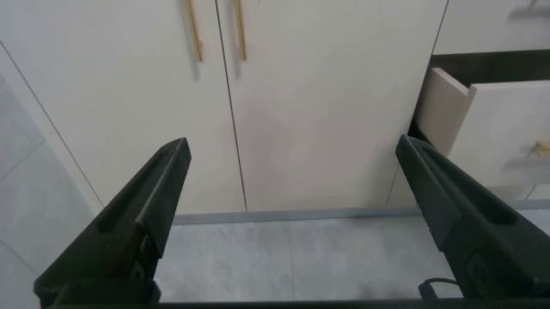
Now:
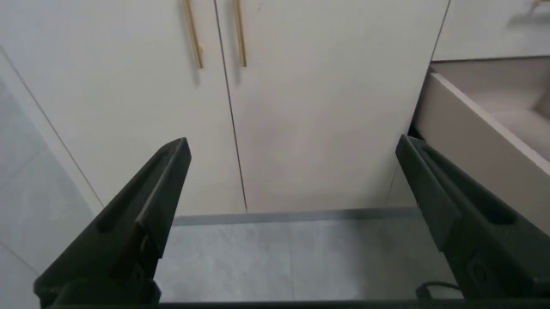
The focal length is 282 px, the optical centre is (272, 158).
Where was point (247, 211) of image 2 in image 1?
[246, 210]
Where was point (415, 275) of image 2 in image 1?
[417, 274]
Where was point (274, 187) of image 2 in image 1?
[274, 185]
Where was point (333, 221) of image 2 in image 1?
[333, 220]
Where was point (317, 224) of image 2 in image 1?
[317, 223]
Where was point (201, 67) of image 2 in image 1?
[201, 60]
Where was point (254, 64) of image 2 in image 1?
[255, 58]
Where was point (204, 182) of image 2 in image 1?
[203, 179]
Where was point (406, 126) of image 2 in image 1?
[406, 125]
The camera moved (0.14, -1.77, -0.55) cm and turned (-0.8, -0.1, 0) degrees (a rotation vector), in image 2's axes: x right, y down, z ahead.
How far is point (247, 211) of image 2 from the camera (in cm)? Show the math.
In image 1: (246, 210)
Lens distortion: small
With the camera's turn undone = (246, 210) rotated by (0.8, 0.1, 0) degrees = (247, 206)
Parallax in y = 206 - 211 = -5 px, too small to triangulate
Depth by eye ≈ 83.3 cm
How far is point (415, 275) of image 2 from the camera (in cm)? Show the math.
In image 1: (417, 274)
Lens distortion: small
With the camera's turn undone = (417, 274) rotated by (0.8, 0.1, 0) degrees = (417, 270)
Parallax in y = 270 - 275 = -5 px, too small to triangulate
Depth by eye ≈ 78.4 cm
